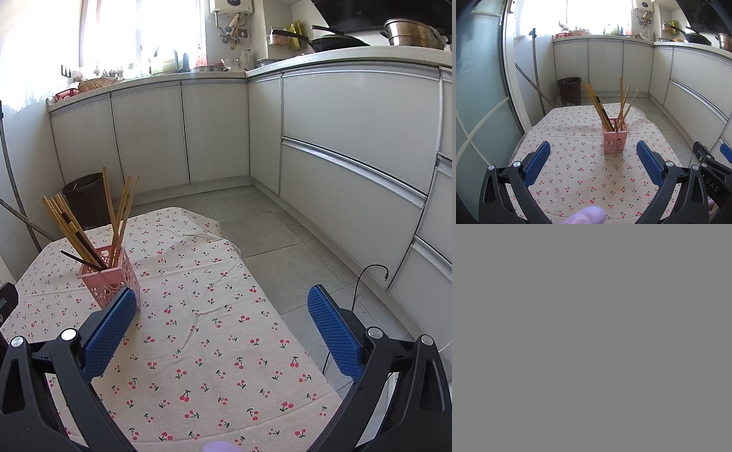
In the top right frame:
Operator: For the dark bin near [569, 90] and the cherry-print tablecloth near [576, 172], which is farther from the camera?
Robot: The dark bin is more distant.
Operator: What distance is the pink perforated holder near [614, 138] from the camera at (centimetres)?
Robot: Estimated at 30.2 cm.
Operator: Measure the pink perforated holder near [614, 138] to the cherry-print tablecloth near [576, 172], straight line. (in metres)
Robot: That's roughly 0.156 m.
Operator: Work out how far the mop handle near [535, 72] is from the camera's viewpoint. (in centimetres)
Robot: I'd say 59.1 cm.
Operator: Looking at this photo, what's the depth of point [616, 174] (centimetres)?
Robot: Close to 27.1 cm.
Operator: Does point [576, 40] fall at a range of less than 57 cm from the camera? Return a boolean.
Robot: false
